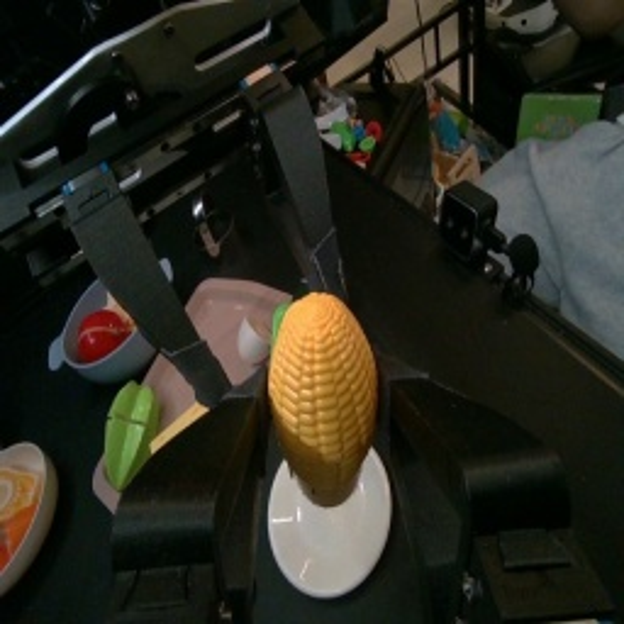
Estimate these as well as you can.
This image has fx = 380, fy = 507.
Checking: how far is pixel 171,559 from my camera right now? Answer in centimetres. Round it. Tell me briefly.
Depth: 7 centimetres.
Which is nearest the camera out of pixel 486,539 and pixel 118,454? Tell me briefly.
Pixel 486,539 is nearer.
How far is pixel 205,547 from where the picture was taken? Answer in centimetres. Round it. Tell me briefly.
It's 7 centimetres away.
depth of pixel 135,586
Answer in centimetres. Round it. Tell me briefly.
Estimated at 7 centimetres.
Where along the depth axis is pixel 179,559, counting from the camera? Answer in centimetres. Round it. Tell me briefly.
Approximately 7 centimetres.
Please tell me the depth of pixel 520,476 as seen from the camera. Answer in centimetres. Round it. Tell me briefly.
About 7 centimetres.
